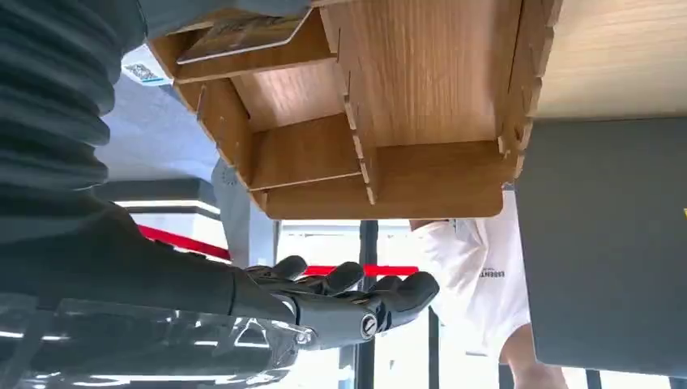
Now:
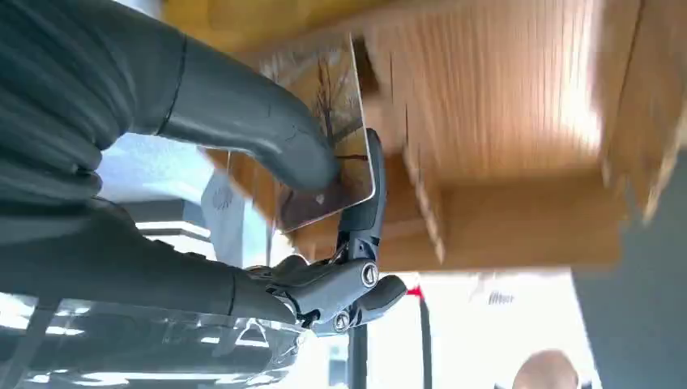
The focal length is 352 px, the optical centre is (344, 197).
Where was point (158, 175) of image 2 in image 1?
[174, 154]
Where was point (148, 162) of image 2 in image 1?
[164, 141]
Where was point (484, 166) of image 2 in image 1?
[412, 128]
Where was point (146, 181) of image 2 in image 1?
[162, 161]
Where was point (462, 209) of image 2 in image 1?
[396, 167]
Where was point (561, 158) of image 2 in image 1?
[476, 121]
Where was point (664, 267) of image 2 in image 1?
[594, 230]
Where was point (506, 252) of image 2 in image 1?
[429, 203]
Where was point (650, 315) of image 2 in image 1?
[574, 271]
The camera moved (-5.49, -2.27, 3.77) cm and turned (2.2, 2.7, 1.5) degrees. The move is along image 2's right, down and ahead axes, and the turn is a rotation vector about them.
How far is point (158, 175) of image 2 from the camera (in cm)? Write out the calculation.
Same point in image 1: (174, 154)
Lens distortion: small
Without the rotation = (174, 154) rotated by (-2.2, -2.7, -1.5) degrees = (153, 172)
Disparity in x = 153 - 158 = -5 px, too small to triangulate
Estimated depth: about 255.3 cm
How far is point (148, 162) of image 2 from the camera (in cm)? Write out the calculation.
Same point in image 1: (164, 141)
Lens distortion: small
Without the rotation = (164, 141) rotated by (-2.2, -2.7, -1.5) degrees = (142, 159)
Disparity in x = 142 - 148 = -6 px, too small to triangulate
Estimated depth: about 233.8 cm
